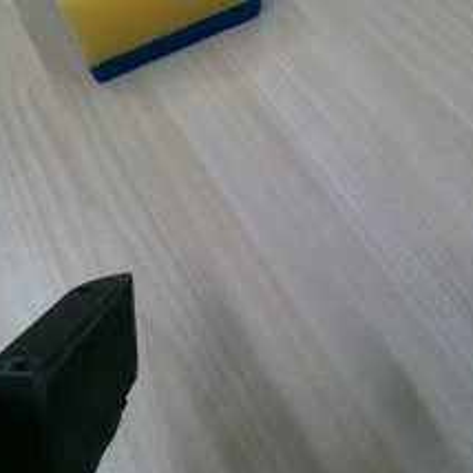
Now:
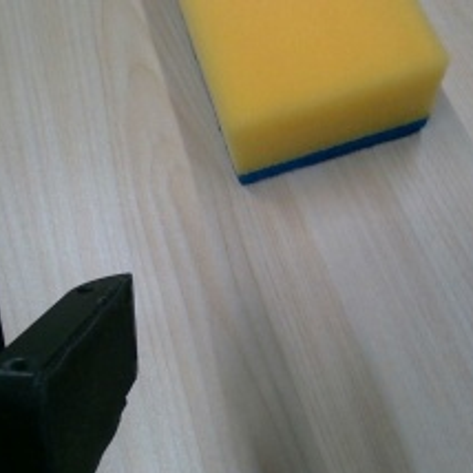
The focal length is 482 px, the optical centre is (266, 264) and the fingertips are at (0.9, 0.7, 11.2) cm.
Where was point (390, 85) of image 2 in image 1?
out of view
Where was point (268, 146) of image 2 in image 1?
[111, 30]
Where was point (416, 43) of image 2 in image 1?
out of view
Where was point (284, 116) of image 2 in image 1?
out of view
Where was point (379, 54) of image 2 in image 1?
out of view
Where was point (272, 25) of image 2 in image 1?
out of view
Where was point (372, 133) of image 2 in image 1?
[212, 14]
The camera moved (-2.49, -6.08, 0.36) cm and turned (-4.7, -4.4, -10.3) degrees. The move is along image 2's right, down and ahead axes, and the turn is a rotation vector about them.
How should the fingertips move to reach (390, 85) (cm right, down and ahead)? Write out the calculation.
Same point in image 1: out of view, so can't triangulate
Depth ≈ 14.0 cm
Right of the camera = (x − centre x) × depth / focal length = (390 − 266) × 14.0 / 482 = 3.6 cm
Down from the camera = (y − centre y) × depth / focal length = (85 − 264) × 14.0 / 482 = -5.2 cm
Offset = (right, down, depth) − fingertips = (3.6, -5.2, 14.0) − (0.9, 0.7, 11.2) = (2.7, -5.9, 2.8) cm
If I closed now, would that point be between the fingertips? no
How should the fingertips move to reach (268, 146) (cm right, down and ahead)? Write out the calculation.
Same point in image 1: (111, 30)
Lens distortion: small
Corrected for the turn = (111, 30) rotated by (4.7, 4.4, 10.3) degrees = (193, -38)
Parallax in y = -38 − 146 = -184 px
Pixels from centre = -38 − 264 = -302 px
Depth = (focal length × move down − pixels from centre × move ahead) / parallax = (482 × (-6.08) − (-302) × 0.36) / (-184) = (-2930.56 − (-108.72)) / (-184) = -2821.84 / (-184) = 15.3 cm
Right of the camera = (x − centre x) × depth / focal length = (268 − 266) × 15.3 / 482 = 0.1 cm
Down from the camera = (y − centre y) × depth / focal length = (146 − 264) × 15.3 / 482 = -3.7 cm
Offset = (right, down, depth) − fingertips = (0.1, -3.7, 15.3) − (0.9, 0.7, 11.2) = (-0.8, -4.4, 4.1) cm
If I closed now, would that point be between the fingertips? no
